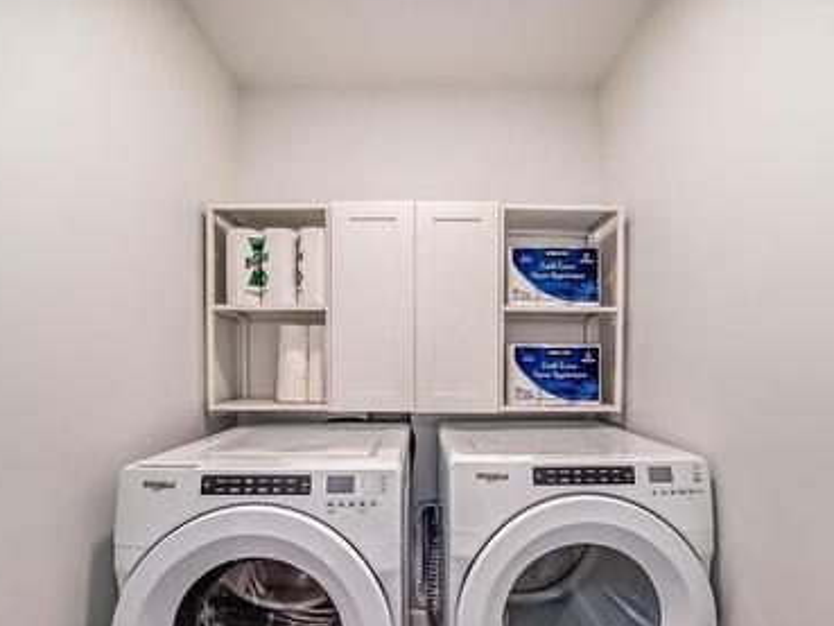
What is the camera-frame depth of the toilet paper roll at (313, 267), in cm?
178.7
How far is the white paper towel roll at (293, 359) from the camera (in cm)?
186.9
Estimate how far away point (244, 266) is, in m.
1.781
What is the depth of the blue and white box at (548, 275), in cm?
183.8
